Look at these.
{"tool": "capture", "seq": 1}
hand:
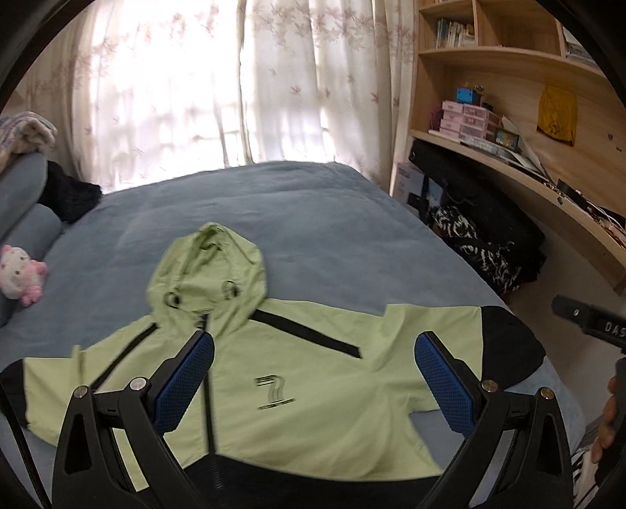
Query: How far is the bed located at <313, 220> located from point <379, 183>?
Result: approximately 74.1 centimetres
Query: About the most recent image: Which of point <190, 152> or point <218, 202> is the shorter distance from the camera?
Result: point <218, 202>
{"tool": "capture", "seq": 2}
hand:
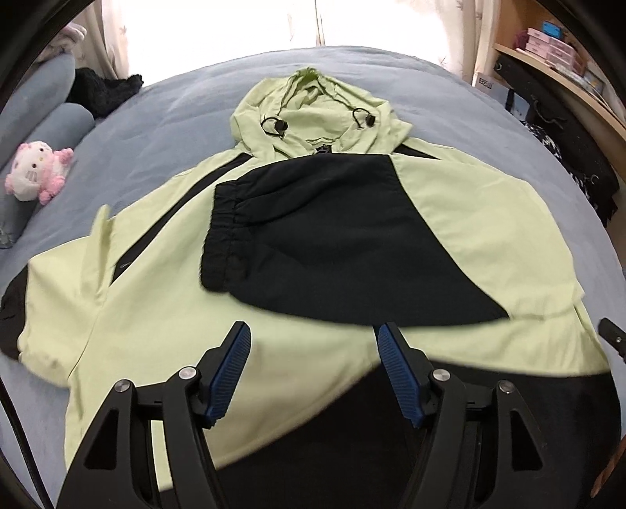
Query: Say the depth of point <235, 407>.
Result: approximately 12.3 centimetres
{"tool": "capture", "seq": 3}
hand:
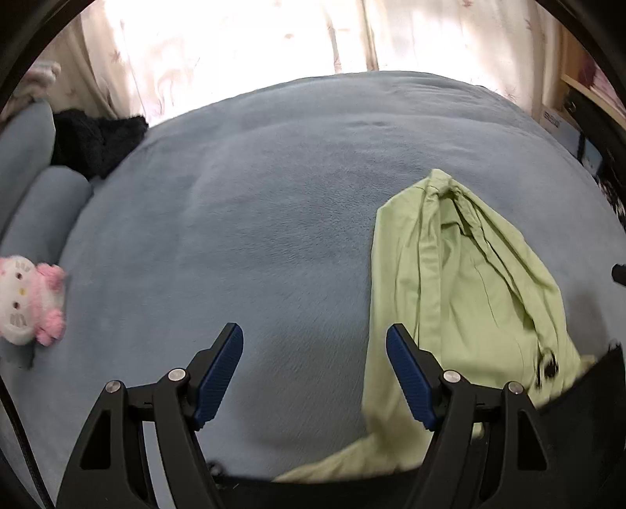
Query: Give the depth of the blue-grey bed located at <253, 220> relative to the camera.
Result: approximately 28.7 centimetres
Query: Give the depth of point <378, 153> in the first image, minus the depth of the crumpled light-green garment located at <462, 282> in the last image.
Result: 92.8 centimetres
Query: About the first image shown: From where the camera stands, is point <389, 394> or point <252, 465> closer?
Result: point <252, 465>
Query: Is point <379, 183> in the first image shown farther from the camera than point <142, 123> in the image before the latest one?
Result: yep
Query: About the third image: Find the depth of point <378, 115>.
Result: approximately 39.7 centimetres
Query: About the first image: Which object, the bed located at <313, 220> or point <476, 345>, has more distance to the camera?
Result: the bed located at <313, 220>
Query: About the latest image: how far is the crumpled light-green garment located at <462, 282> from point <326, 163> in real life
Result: approximately 23.8 centimetres
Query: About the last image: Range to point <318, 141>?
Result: approximately 36.1 centimetres
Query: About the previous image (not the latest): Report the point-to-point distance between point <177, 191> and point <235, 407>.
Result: approximately 23.9 centimetres
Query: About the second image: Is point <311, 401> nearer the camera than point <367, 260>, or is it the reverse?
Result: point <311, 401>
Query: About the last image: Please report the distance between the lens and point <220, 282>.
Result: approximately 24.8 centimetres
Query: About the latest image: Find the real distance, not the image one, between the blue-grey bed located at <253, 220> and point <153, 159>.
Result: approximately 42.7 centimetres
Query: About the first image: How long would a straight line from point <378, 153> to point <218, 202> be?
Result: approximately 85.7 centimetres
